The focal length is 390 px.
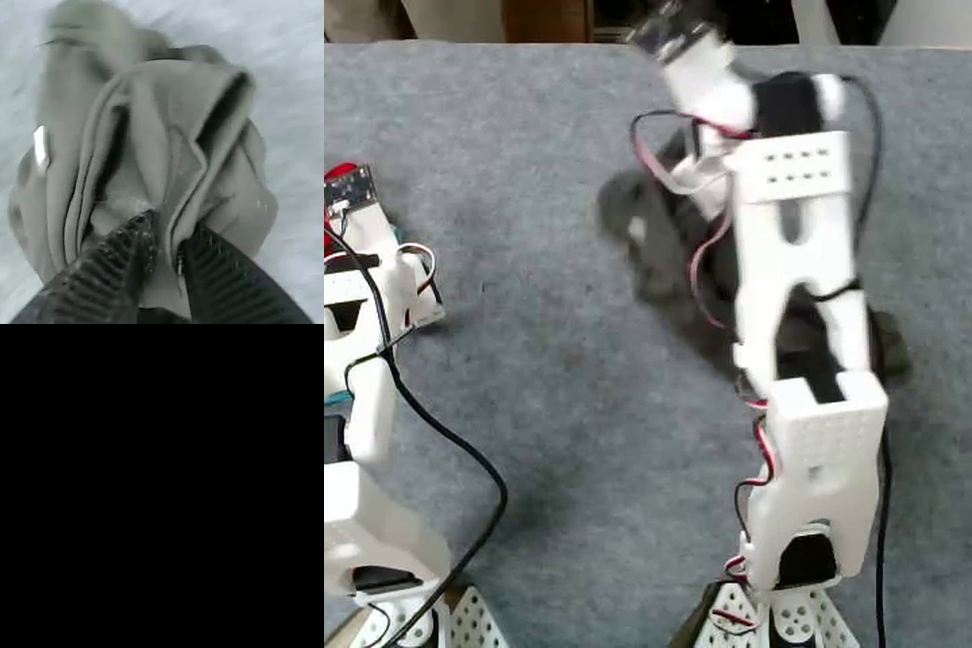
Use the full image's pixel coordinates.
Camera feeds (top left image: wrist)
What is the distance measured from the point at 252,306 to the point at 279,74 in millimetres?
182

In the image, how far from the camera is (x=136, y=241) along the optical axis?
117 mm

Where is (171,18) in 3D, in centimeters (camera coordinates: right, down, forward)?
(0.6, -8.4, 23.4)

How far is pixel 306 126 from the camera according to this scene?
0.814ft

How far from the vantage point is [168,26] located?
0.769 ft

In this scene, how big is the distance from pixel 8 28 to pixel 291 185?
0.635ft

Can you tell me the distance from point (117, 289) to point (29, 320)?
21 millimetres

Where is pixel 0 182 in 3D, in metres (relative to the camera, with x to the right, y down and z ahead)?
(-0.095, 0.012, 0.242)

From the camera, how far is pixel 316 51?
0.24m

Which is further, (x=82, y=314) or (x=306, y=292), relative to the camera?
(x=306, y=292)

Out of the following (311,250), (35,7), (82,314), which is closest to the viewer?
(82,314)

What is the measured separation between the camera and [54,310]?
8.9 centimetres

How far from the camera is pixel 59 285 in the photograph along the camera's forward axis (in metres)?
0.10

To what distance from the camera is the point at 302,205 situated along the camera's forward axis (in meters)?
0.26

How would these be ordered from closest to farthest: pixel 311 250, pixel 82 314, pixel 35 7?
pixel 82 314
pixel 35 7
pixel 311 250

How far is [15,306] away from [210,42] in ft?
0.67

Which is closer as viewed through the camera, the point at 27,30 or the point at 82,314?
the point at 82,314

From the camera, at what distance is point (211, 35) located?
237 mm

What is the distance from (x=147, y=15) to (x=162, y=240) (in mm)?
150

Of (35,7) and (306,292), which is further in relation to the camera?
(306,292)

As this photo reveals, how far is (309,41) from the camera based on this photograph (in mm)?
241

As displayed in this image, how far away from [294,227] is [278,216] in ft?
0.04

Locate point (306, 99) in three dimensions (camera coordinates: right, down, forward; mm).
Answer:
(92, -40, 246)
